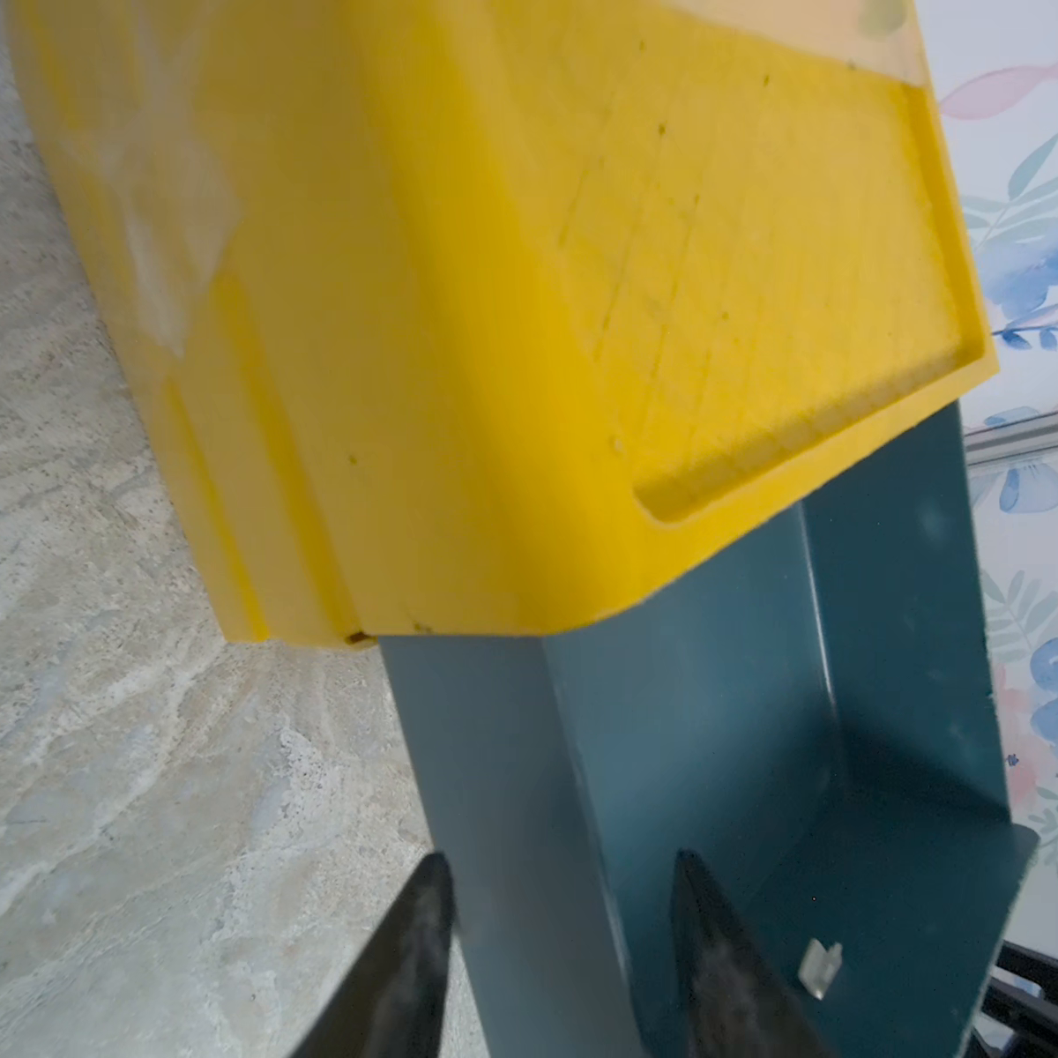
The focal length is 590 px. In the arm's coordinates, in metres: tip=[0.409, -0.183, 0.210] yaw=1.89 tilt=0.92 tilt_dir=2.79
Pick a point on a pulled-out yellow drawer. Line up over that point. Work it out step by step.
Pulled-out yellow drawer: at (532, 277)
Spot straight below the gripper: (269, 749)
Error right in the image ≈ -0.032 m (as if seen from straight overhead; perspective puts the point's pixel right of the landing spot)
Error up in the image ≈ 0.068 m
Image right, in the arm's axes = (cos(yaw), sin(yaw)) = (cos(1.89), sin(1.89)) = (-0.314, 0.949)
Image up, in the arm's axes = (-sin(yaw), cos(yaw)) = (-0.949, -0.314)
Move = error right · image right + error up · image up = -0.032 · (-0.314, 0.949) + 0.068 · (-0.949, -0.314) = (-0.054, -0.052) m
New position = tip + move = (0.409, -0.183) + (-0.054, -0.052) = (0.355, -0.235) m
Length of the move = √((-0.054)² + (-0.052)²) = 0.075 m
Lined up already (within 0.02 m)? 0.075 ≥ 0.02, so no
